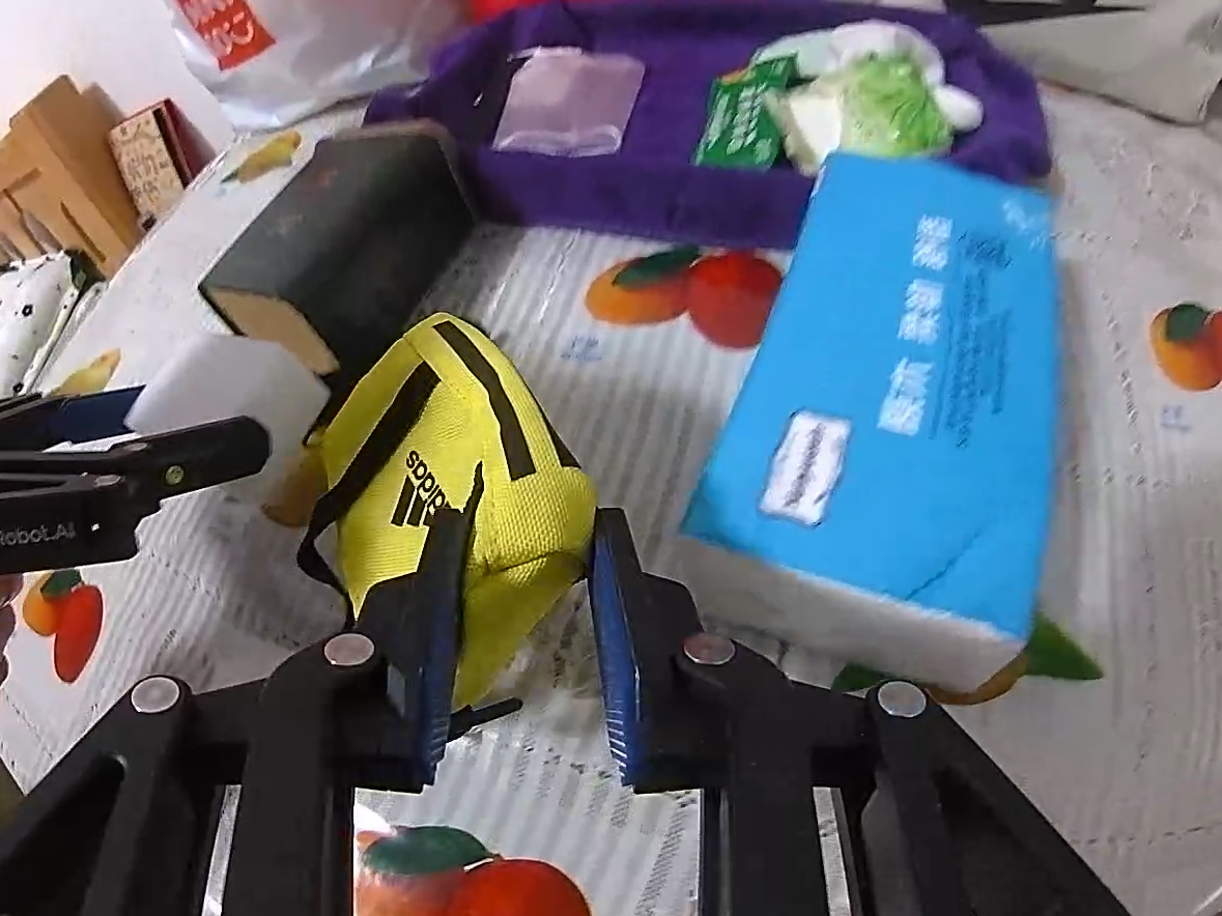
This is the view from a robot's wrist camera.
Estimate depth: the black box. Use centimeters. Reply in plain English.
It's 24.8 cm away.

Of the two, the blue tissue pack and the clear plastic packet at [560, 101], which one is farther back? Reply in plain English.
That would be the clear plastic packet.

